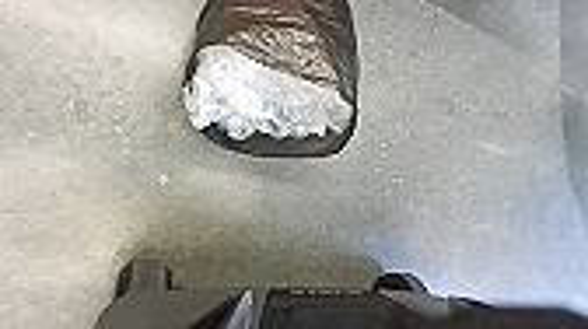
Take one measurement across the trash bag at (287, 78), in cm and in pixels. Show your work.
True size ≈ 23.7 cm
Edges: (187, 78), (355, 78)
Size in the image = 355 − 187 = 168 px
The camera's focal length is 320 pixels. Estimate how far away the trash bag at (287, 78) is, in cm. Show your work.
Distance = focal length × true size ÷ size in the image = 320 × 23.7 ÷ 168 = 45.1 cm
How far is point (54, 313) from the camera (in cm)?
54.2
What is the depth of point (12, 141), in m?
0.502
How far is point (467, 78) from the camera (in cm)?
100.0
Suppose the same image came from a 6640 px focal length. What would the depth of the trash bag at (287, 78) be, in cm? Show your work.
Distance = focal length × true size ÷ size in the image = 6640 × 23.7 ÷ 168 = 936.7 cm
